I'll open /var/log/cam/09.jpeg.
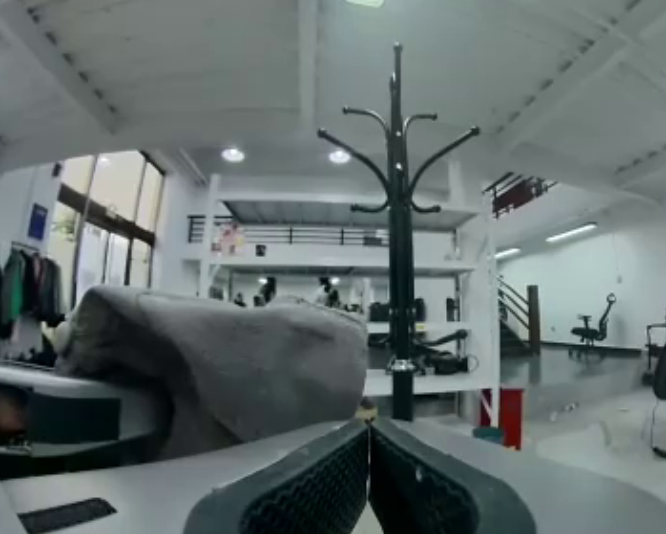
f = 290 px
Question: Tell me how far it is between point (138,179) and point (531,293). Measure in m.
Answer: 7.95 m

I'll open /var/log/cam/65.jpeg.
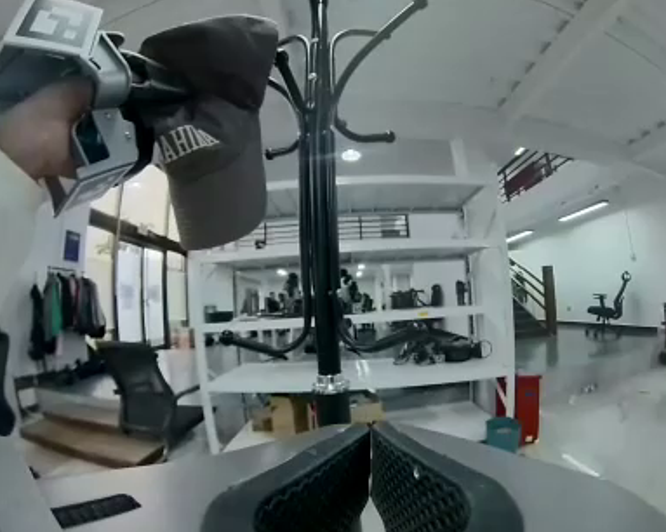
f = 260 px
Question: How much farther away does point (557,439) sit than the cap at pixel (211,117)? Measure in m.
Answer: 0.94 m behind.

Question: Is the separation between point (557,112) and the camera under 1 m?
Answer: no

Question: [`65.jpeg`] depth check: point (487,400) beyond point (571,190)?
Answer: no

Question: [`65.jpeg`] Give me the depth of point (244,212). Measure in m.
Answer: Approximately 0.29 m.

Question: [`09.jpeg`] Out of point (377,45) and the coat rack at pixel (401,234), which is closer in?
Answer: The coat rack at pixel (401,234) is in front.

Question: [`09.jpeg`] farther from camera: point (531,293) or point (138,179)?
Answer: I'd go with point (138,179).

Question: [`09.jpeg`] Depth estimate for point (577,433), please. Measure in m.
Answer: Approximately 1.74 m.

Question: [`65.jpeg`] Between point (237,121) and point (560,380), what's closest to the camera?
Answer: Point (237,121) is nearer.

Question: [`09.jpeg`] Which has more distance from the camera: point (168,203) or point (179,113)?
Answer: Point (168,203) is more distant.

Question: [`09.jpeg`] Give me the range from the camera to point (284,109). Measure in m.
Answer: Approximately 2.34 m.

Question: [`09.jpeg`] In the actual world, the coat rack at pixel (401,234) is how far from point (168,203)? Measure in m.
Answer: It's about 7.10 m.

